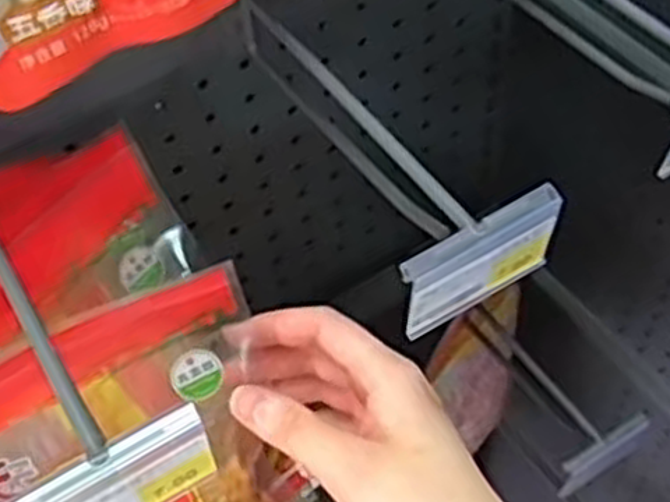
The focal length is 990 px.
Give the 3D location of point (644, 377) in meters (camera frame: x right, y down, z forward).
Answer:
(0.269, 0.110, 0.864)

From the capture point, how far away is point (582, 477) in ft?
2.007

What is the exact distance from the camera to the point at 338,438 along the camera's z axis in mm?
366

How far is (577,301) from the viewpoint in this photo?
2.916ft

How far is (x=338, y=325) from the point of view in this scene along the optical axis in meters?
0.395

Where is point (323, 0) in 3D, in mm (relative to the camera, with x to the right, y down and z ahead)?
(-6, -133, 522)

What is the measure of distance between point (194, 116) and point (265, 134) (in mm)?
54

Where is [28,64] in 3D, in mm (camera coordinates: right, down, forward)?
(-100, -61, 322)

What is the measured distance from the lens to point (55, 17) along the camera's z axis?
31.6cm

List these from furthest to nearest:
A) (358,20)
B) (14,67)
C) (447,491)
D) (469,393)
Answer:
(469,393)
(358,20)
(447,491)
(14,67)

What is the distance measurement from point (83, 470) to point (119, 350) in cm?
9.3

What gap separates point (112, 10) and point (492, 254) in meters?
0.153

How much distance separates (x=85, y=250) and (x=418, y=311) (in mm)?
147

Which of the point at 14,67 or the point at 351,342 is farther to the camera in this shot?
the point at 351,342

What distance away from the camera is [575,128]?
768mm

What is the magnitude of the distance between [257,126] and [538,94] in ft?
0.979

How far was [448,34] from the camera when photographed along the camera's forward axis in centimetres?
60.5

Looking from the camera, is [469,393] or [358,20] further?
[469,393]

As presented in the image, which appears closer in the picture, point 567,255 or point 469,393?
point 469,393

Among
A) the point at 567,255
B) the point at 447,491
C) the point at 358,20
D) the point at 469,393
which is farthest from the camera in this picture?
the point at 567,255

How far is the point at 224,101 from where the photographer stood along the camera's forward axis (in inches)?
20.78

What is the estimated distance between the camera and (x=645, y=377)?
2.832ft

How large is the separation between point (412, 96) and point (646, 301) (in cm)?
31.3
